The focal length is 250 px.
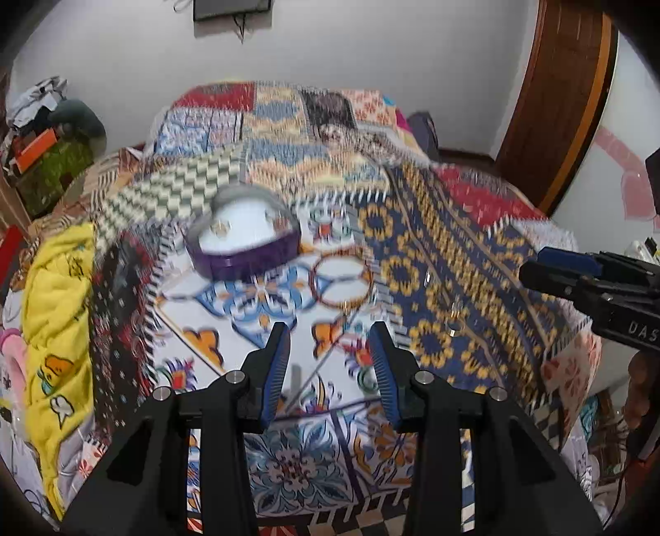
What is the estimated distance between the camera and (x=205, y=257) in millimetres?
182

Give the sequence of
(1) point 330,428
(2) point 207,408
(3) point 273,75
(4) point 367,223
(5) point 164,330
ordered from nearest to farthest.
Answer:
(2) point 207,408 < (1) point 330,428 < (5) point 164,330 < (4) point 367,223 < (3) point 273,75

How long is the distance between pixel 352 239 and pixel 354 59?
1433mm

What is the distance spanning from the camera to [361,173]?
0.296 meters

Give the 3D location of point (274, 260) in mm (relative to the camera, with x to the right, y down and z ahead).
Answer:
(-48, -4, 212)

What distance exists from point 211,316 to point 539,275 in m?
0.225

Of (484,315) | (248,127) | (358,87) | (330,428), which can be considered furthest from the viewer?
(358,87)

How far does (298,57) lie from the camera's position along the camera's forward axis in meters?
1.028

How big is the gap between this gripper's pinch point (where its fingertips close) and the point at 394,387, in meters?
0.059

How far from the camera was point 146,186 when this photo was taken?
0.910ft

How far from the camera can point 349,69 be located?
1141 mm

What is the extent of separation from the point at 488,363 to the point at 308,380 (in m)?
0.138

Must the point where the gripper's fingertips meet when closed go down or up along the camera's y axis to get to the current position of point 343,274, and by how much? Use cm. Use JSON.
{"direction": "up", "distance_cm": 2.7}

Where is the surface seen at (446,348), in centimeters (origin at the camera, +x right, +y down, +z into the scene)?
(9.5, 6.8, 18.5)

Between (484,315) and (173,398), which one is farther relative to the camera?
(484,315)

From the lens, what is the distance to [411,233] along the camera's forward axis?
274mm

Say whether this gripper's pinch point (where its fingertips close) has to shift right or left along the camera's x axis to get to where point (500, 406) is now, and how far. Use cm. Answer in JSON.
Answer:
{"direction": "right", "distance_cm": 5.3}

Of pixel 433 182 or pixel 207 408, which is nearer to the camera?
pixel 207 408

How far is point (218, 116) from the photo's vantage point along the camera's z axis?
20.62 inches

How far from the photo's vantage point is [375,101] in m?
0.681

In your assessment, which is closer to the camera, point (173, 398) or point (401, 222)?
point (173, 398)

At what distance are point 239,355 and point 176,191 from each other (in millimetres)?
216

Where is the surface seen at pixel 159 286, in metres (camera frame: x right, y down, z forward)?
(-0.150, 0.018, 0.184)

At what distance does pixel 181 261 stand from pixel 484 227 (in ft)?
1.068

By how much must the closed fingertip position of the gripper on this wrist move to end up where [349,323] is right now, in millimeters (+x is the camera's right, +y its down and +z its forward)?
(14, 9, 60)

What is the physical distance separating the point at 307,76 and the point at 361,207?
4.390 feet

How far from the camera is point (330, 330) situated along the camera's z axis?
184mm
